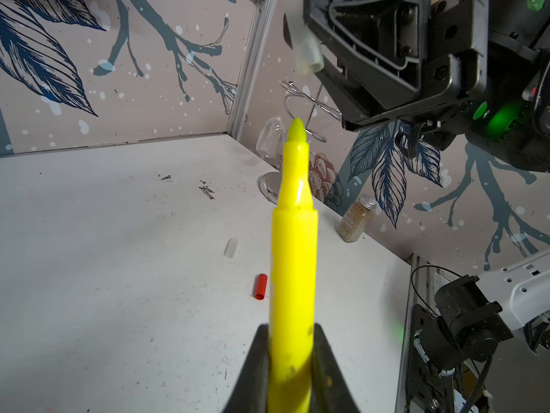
Let me know the depth of point (451, 154).
A) 21.2 inches
B) 9.8 inches
Answer: A
Please compute the straight-line distance between point (509, 374) and point (158, 98).
A) 65.7 inches
B) 193.5 inches
C) 112.8 inches
D) 38.3 inches
Answer: D
how about point (408, 207), is it farther than 10 inches from the camera
A) Yes
B) No
Answer: A
Using depth, how far is point (335, 154) from point (408, 207)?
A) 10.0 inches
B) 17.9 inches
Answer: A
the depth at point (335, 154)?
A) 51.8 inches
B) 7.9 inches
C) 27.7 inches
D) 14.8 inches
Answer: C
how far is point (451, 154) from point (424, 73) in real life
A) 72.0 inches
B) 21.2 inches
C) 39.0 inches
Answer: B
How much greater is the camera distance to point (158, 98) than to point (424, 73)?
A) 32.7 inches
B) 19.4 inches
C) 6.8 inches
D) 11.5 inches
Answer: B
